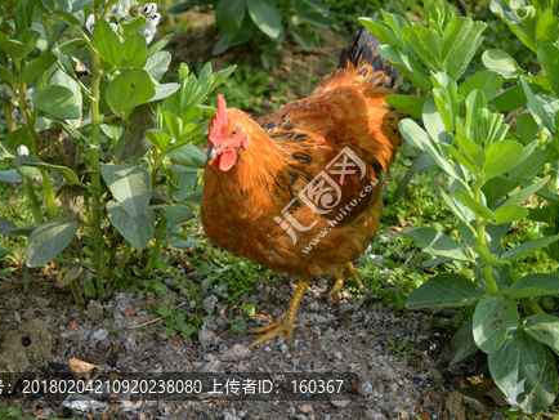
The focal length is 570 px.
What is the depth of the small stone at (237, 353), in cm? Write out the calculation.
Opposite edges: (220, 359), (249, 349)
Actual size ≈ 16.3 cm
Size in the image = sqrt((249 - 220)^2 + (359 - 349)^2) = 31 px
Distance = focal length * actual size / size in the image = 570 * 16.3 / 31 = 299.7 cm
